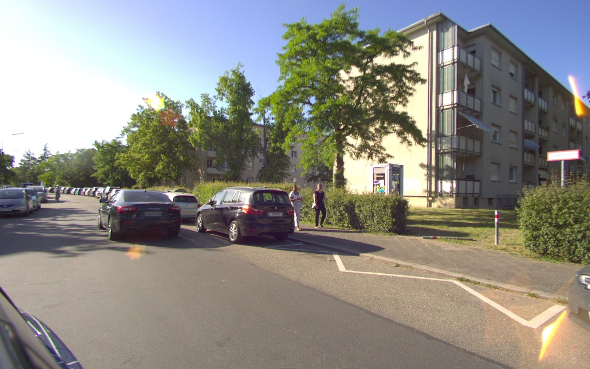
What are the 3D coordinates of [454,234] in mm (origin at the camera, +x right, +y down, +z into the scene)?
(5390, 1634, 10079)

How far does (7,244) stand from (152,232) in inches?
172

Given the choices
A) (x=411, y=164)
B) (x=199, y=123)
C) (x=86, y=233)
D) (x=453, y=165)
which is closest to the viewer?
(x=86, y=233)

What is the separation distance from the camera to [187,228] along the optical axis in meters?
8.15

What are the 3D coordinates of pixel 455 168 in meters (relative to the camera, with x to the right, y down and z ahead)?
(9.94, -0.86, 18.42)

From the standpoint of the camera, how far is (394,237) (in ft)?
31.5

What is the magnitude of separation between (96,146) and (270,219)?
76.0m

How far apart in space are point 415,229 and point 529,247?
357 cm

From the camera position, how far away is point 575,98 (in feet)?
111

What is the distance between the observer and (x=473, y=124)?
2118cm

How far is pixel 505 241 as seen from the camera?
335 inches

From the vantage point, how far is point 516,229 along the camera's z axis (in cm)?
1082

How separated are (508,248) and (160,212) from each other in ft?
28.9

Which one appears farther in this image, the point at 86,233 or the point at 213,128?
the point at 213,128

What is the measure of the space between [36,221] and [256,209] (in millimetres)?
12264

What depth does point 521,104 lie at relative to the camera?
24942mm

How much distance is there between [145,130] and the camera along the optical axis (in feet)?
163

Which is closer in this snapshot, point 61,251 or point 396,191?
point 61,251

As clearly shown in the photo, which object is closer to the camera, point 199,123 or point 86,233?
point 86,233

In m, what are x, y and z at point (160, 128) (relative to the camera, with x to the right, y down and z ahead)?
(-19.56, -8.13, 46.25)

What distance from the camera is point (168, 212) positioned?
780cm

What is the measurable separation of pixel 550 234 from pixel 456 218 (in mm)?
7079

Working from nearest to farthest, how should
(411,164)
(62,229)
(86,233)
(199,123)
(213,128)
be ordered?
(86,233) → (62,229) → (411,164) → (199,123) → (213,128)
